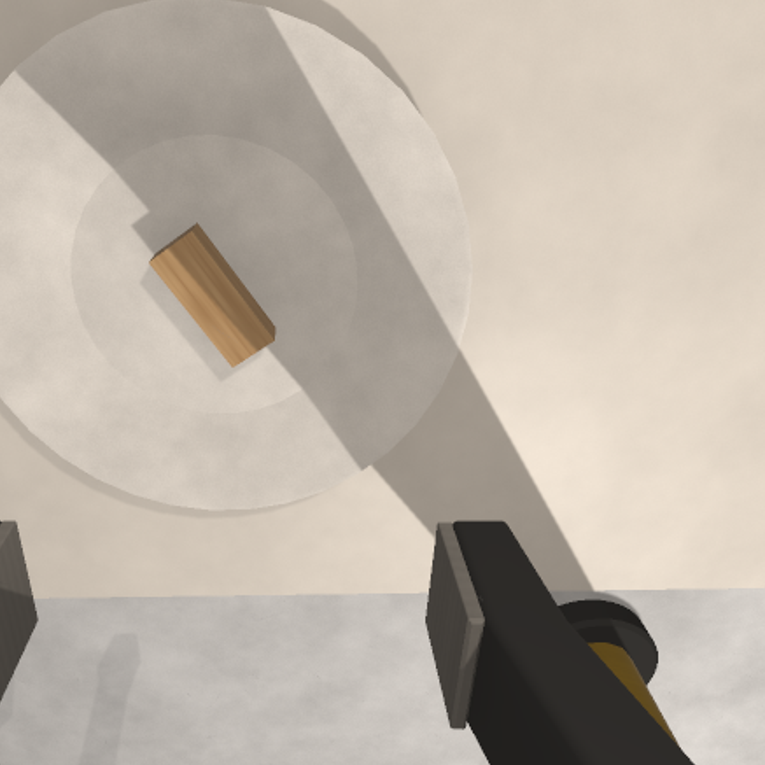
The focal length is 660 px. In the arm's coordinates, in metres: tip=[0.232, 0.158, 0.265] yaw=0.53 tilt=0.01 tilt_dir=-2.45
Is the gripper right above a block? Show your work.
Block: at (214, 294)
Where the gripper would land: (281, 226)
Offset right in the picture: about -0.033 m
Offset up in the picture: about -0.031 m
Picture right, in the arm's axes = (cos(yaw), sin(yaw)) = (cos(0.53), sin(0.53)) = (0.863, 0.506)
Picture up, in the arm's axes = (-sin(yaw), cos(yaw)) = (-0.506, 0.863)
Move = offset right * picture right + offset up * picture up = -0.033 * (0.863, 0.506) + (-0.031) * (-0.506, 0.863) = (-0.013, -0.043) m
New position = tip + move = (0.232, 0.158) + (-0.013, -0.043) = (0.219, 0.115) m
Distance to move = sqrt((-0.013)^2 + (-0.043)^2) = 0.045 m
Lined up (within 0.02 m)? 0.045 >= 0.02, so no
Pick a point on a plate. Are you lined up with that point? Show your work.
Plate: at (270, 200)
Where the gripper would land: (281, 226)
Offset right in the picture: about -0.005 m
Offset up in the picture: about 0.012 m
Picture right, in the arm's axes = (cos(yaw), sin(yaw)) = (cos(0.53), sin(0.53)) = (0.863, 0.506)
Picture up, in the arm's axes = (-sin(yaw), cos(yaw)) = (-0.506, 0.863)
Move = offset right * picture right + offset up * picture up = -0.005 * (0.863, 0.506) + 0.012 * (-0.506, 0.863) = (-0.010, 0.008) m
New position = tip + move = (0.232, 0.158) + (-0.010, 0.008) = (0.222, 0.166) m
Distance to move = sqrt((-0.010)^2 + 0.008^2) = 0.013 m
Lined up (within 0.02 m)? 0.013 < 0.02, so yes
